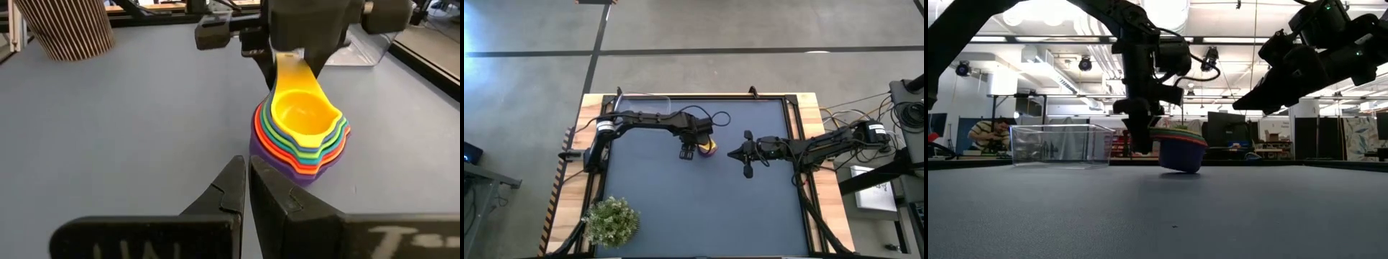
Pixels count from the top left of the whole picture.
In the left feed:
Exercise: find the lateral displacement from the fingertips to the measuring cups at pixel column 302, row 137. 0.045 m to the right
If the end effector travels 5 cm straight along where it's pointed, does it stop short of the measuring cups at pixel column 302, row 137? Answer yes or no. yes
